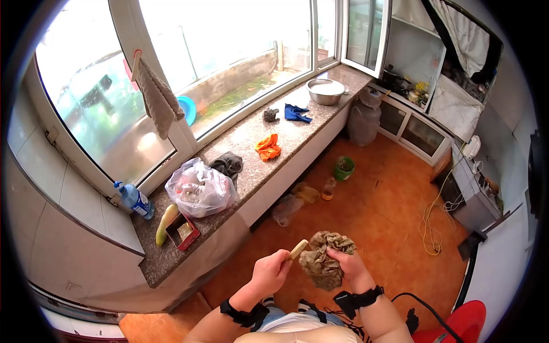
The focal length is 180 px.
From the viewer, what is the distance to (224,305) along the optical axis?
0.289 meters

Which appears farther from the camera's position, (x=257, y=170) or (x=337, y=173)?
(x=337, y=173)

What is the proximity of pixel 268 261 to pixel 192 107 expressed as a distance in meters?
2.489

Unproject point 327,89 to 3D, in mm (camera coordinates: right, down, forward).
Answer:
(350, -562, 1031)

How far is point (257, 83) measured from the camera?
9.620 ft

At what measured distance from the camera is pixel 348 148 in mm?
1733

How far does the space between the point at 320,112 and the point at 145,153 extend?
196.5 centimetres

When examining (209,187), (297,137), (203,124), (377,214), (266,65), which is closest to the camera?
(209,187)

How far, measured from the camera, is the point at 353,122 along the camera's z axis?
62.02 inches

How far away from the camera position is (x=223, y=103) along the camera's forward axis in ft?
8.405

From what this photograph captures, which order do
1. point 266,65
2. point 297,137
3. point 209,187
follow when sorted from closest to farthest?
point 209,187 → point 297,137 → point 266,65

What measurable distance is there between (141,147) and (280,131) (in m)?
1.798

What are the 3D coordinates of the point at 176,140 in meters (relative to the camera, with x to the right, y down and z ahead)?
(-0.488, -0.166, 0.771)

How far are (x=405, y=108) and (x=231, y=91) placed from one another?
254.8 centimetres

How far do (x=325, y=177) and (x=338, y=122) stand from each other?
0.597 m

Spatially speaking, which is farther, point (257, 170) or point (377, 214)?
point (377, 214)

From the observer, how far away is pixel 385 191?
4.824ft

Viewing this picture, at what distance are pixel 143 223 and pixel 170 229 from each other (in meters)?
0.221

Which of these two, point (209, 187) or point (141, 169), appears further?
point (141, 169)

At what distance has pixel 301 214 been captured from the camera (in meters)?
1.395

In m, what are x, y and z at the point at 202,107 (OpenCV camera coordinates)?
(-1.201, -1.115, 2.622)

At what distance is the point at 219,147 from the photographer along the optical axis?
93.9cm

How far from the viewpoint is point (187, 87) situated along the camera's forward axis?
7.020ft
